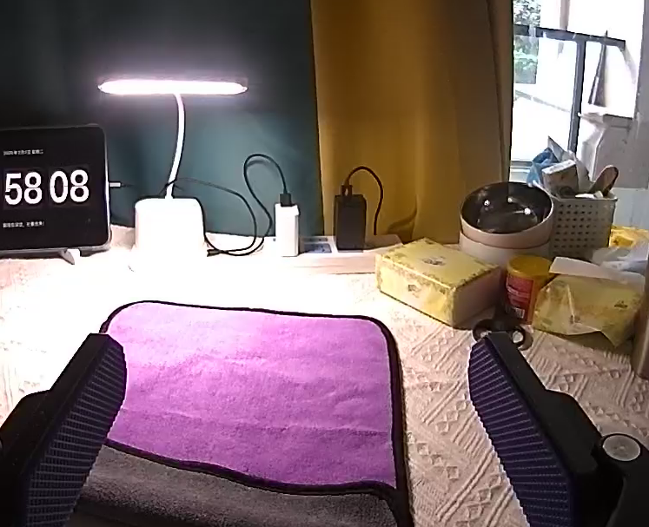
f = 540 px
The estimated depth of the surface at column 397, row 345 from the camera is 538 mm.
Measured in 3D, the distance from the surface at column 433, row 207 to the surface at column 241, row 9 is 366 mm.
The z-distance from the camera to the surface at column 142, row 334 is 521 mm.
Of the surface at column 241, row 9 and the surface at column 583, row 281, the more remote from the camera is the surface at column 241, row 9.
In this image, the depth of the surface at column 433, row 207 is roughly 719 mm.
